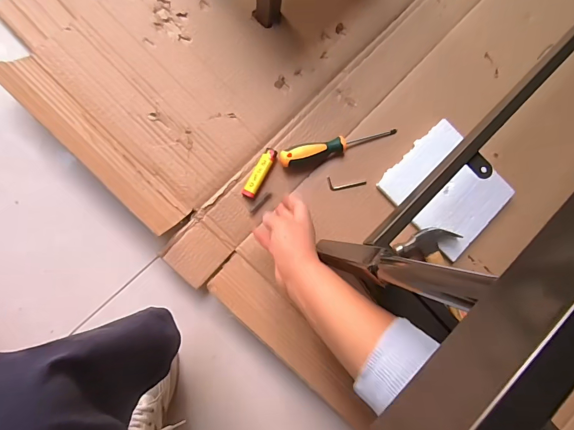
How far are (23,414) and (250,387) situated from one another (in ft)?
1.36

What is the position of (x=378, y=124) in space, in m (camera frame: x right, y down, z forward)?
(0.147, -0.146, 0.586)

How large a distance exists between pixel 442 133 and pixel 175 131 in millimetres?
413

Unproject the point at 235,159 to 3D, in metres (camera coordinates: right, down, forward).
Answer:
(-0.076, -0.082, 0.548)

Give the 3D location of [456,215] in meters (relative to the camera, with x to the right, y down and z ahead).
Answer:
(0.272, 0.001, 0.583)

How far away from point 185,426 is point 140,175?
36.5 cm

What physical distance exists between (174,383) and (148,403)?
2.37 inches

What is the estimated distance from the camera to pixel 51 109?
488mm

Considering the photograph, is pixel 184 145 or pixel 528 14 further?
pixel 528 14

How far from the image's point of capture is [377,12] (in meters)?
0.59

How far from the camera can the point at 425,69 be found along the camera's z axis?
0.61 metres

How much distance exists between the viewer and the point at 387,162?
23.00 inches

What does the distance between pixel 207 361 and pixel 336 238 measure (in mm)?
266

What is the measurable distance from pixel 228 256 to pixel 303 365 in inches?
7.52

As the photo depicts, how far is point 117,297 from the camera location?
0.53 meters

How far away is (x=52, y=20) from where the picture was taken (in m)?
0.52

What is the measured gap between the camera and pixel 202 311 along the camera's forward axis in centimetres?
55.5

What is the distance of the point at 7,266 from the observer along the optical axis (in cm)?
52.2

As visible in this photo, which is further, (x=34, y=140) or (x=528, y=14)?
(x=528, y=14)

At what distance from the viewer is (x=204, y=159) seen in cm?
53.8

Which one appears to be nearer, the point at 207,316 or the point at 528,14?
the point at 207,316
